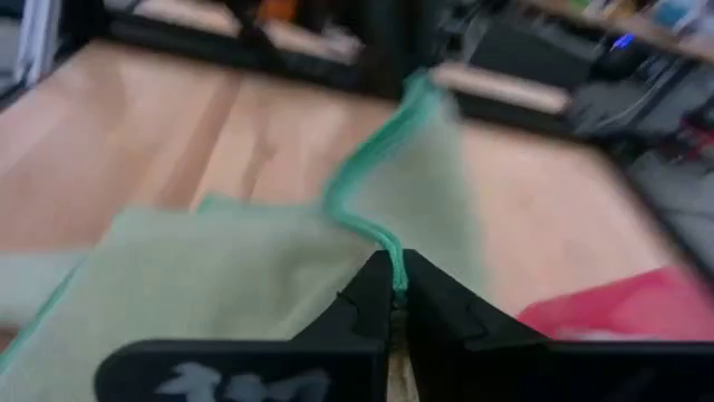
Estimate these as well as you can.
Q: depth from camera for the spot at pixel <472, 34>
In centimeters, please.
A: 205.0cm
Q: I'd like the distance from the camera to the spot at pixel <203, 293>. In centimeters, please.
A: 23.0cm
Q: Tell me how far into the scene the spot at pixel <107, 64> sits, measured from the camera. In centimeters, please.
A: 41.1cm
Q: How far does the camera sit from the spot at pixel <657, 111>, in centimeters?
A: 263.2cm
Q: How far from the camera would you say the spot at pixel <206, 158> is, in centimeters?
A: 34.6cm
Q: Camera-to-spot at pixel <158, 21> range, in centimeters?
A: 46.7cm
